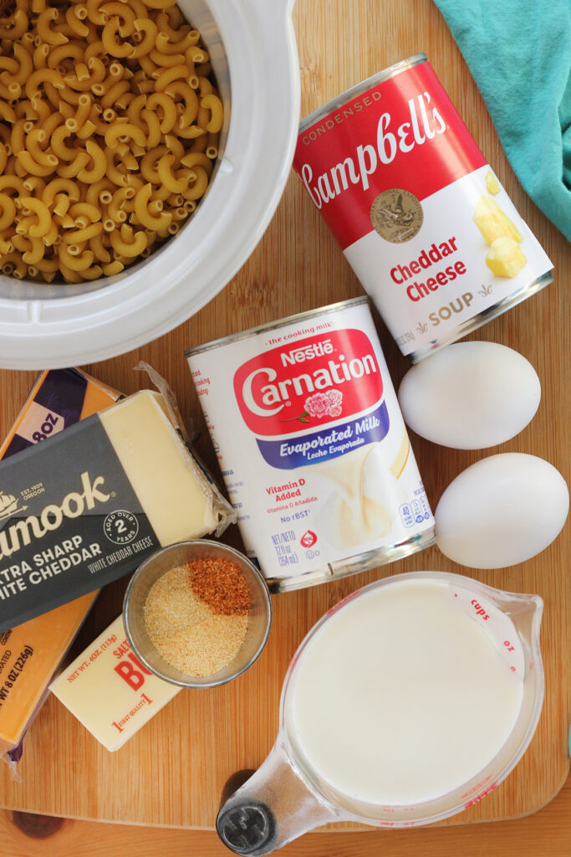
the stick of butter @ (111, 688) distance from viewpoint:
44 cm.
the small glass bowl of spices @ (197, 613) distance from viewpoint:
43 cm.
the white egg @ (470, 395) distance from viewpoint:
41 cm.
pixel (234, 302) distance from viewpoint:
45 cm.
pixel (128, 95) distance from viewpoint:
40 cm.
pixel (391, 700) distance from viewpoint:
44 cm.
